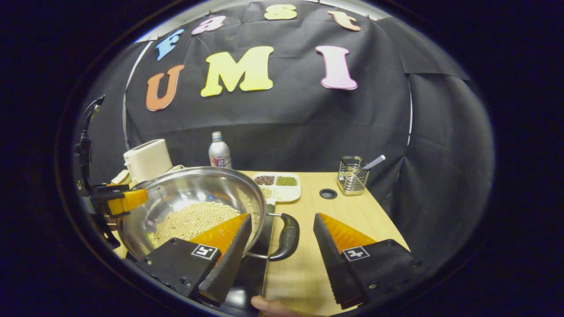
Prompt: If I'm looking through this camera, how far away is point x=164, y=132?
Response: It's roughly 22.6 inches from the lens.

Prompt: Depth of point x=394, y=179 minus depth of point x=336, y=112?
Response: Estimated 3.5 inches.

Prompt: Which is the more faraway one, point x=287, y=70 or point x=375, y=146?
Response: Point x=375, y=146 is the farther one.

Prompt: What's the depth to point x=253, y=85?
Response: Roughly 21.5 inches from the viewpoint.

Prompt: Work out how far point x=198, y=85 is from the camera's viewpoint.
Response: 20.7 inches from the camera.

